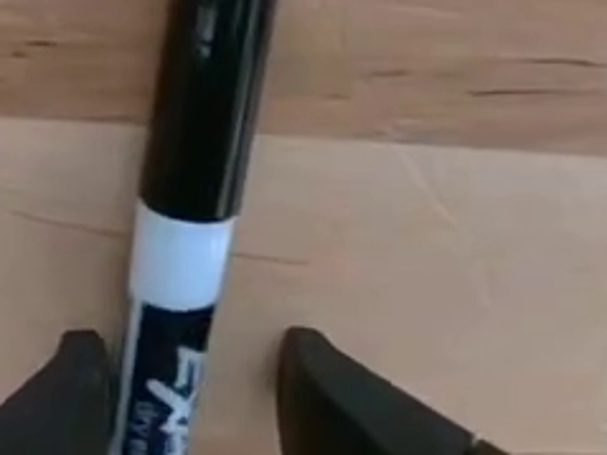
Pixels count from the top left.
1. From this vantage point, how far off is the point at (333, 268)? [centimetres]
9.7 cm
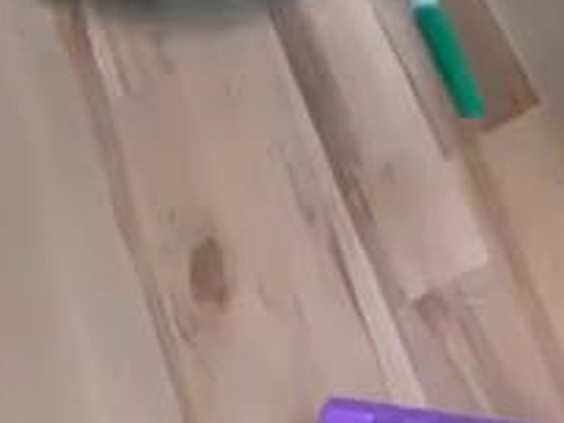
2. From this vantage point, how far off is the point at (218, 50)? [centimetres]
43.7 cm
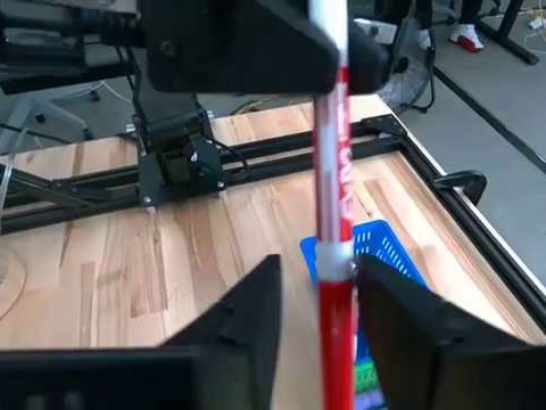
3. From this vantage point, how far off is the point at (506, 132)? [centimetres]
204.3 cm
